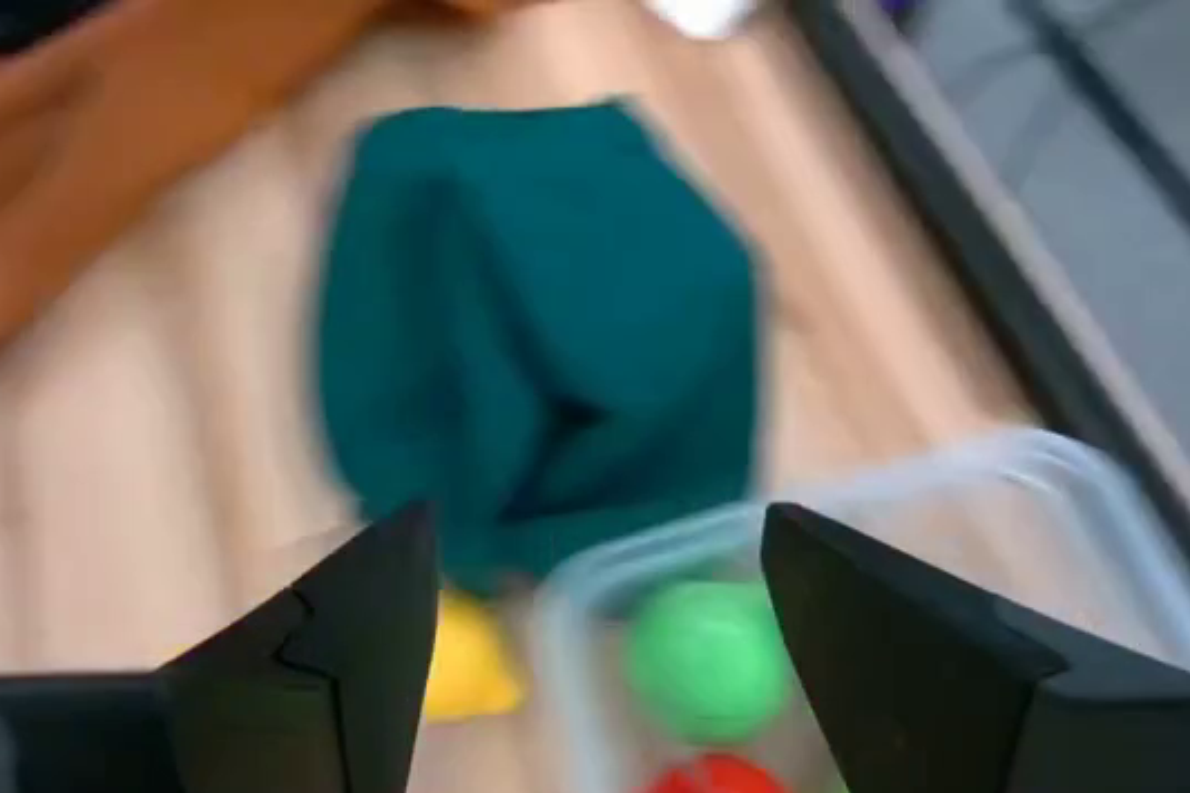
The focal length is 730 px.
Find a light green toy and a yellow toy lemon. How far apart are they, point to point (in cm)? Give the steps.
Light green toy: pixel (704, 660), depth: about 21.1 cm
Yellow toy lemon: pixel (472, 689), depth: about 23.0 cm
Difference in the image plane: about 7.1 cm
Depth difference = 23.0 - 21.1 = 1.9 cm
Distance = sqrt(difference in the image plane^2 + depth difference^2) = sqrt(7.1^2 + 1.9^2) = 7.3 cm
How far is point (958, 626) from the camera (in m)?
0.069
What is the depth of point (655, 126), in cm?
33.1
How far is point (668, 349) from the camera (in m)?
0.259
